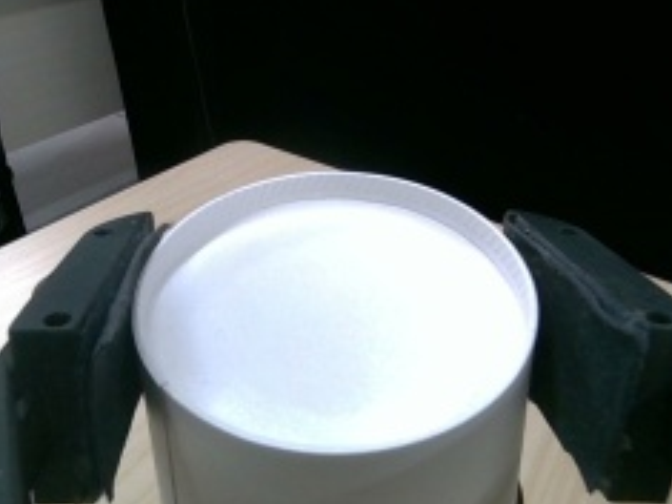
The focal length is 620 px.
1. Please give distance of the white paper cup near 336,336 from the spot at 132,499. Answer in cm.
approximately 23.7 centimetres
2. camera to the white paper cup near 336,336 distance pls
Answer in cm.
approximately 8.4 centimetres
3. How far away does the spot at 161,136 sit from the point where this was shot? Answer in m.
approximately 1.486 metres
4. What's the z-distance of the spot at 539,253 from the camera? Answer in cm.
approximately 9.4 centimetres
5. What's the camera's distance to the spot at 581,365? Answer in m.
approximately 0.085 metres
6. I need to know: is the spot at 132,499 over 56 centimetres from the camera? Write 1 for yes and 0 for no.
0
